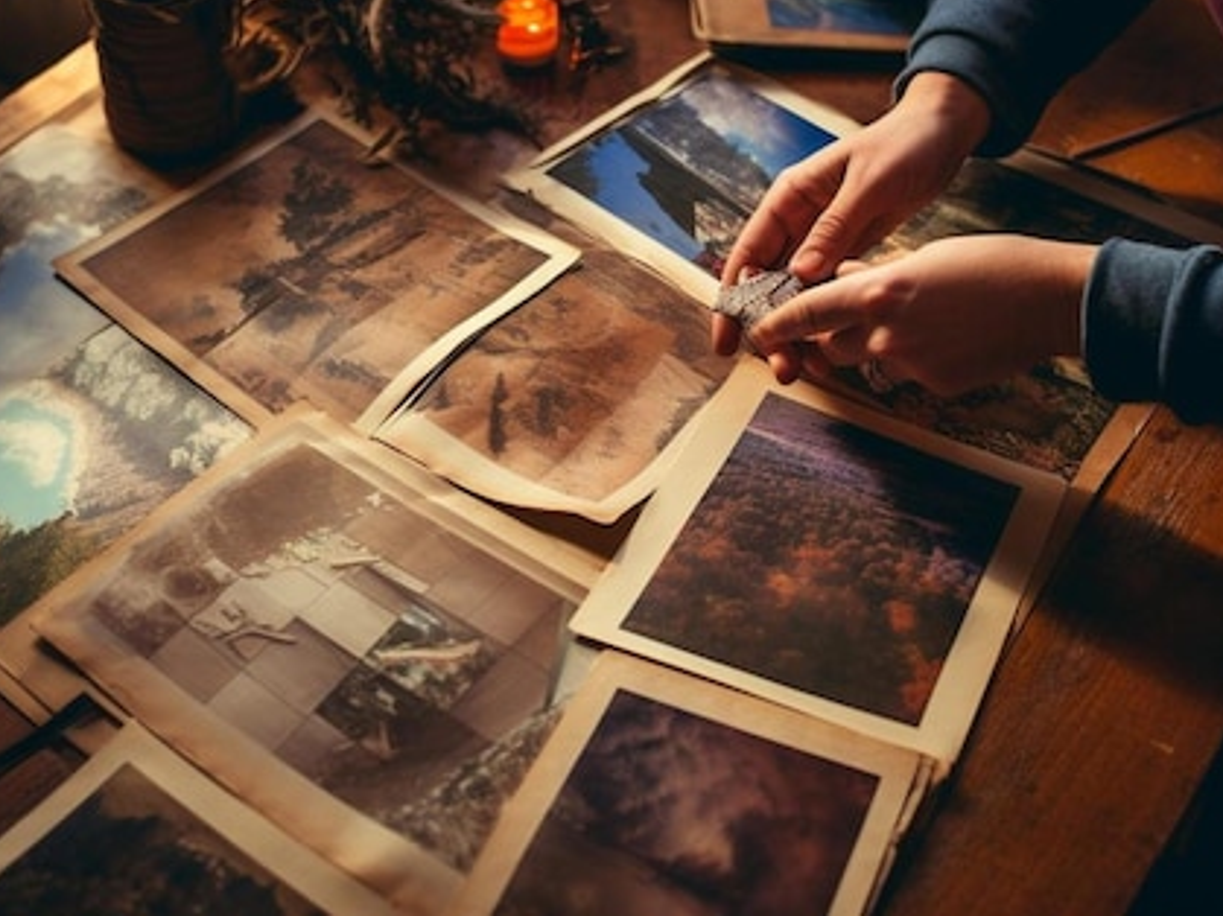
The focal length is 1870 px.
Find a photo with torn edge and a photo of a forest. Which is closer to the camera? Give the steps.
Photo with torn edge: at (313, 278), depth: about 94.9 cm
Photo of a forest: at (827, 561), depth: about 83.8 cm
Compare the depths: 83.8 < 94.9
Closer to the camera: photo of a forest
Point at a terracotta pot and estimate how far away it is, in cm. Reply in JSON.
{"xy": [167, 65], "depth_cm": 96.4}
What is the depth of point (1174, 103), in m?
1.11
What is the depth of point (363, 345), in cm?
91.9
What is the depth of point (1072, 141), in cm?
107.5
